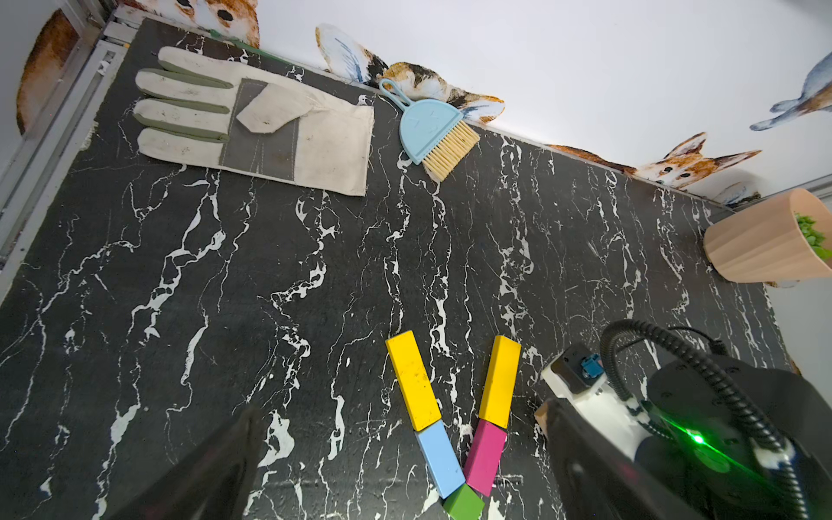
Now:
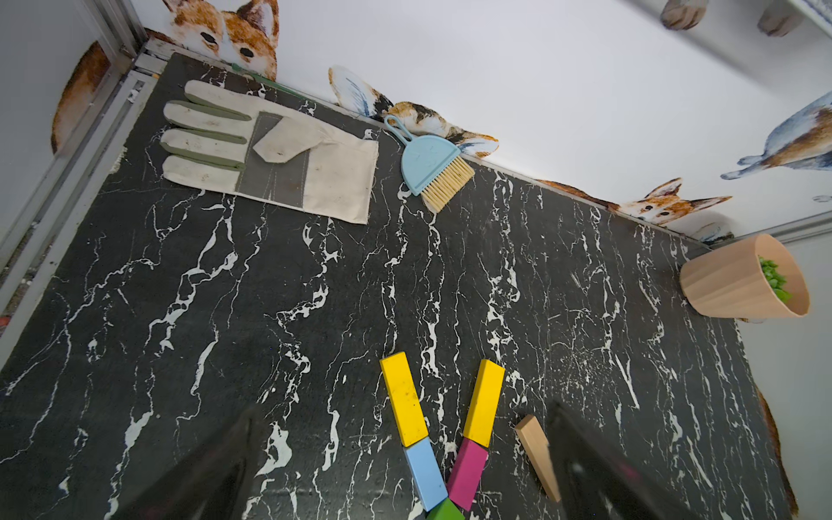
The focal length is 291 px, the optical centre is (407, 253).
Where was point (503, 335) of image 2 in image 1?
[518, 309]
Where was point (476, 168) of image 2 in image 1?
[481, 133]
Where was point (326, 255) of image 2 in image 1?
[323, 231]
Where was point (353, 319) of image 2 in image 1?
[354, 298]
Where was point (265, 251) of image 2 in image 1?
[255, 228]
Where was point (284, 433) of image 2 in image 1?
[284, 422]
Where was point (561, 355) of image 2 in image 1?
[580, 329]
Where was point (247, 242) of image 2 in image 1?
[235, 220]
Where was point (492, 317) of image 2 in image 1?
[504, 291]
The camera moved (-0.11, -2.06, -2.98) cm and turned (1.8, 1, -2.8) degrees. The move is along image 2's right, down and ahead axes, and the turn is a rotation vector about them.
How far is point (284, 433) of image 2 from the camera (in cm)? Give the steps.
In image 1: (284, 422)
Lens distortion: small, but non-square pixels can throw off triangulation
Depth ≈ 29.5 cm
